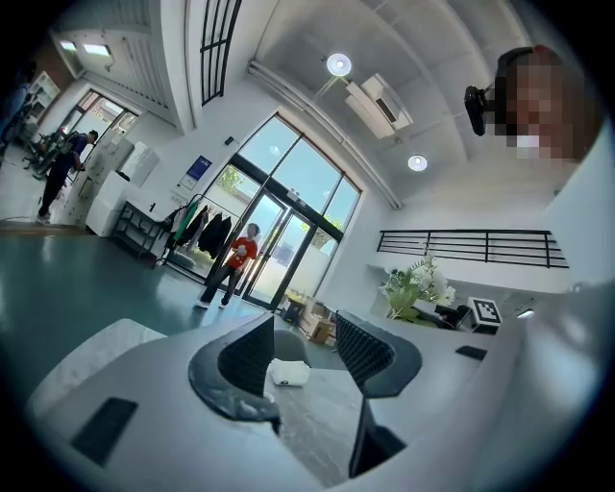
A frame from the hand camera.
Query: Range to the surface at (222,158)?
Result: approximately 2.480 m
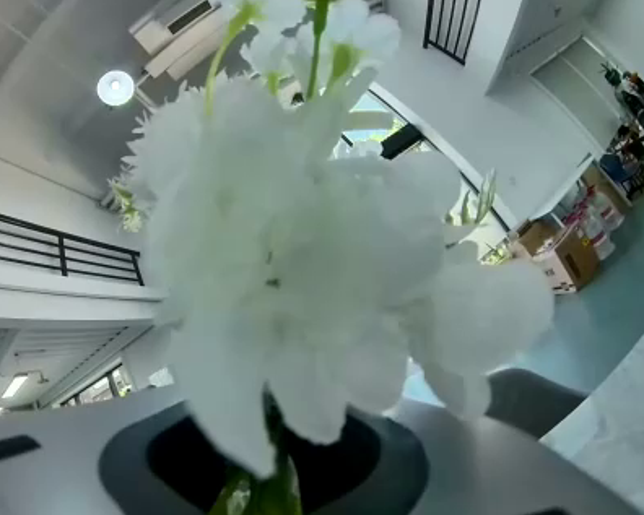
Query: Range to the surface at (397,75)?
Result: approximately 3.507 m
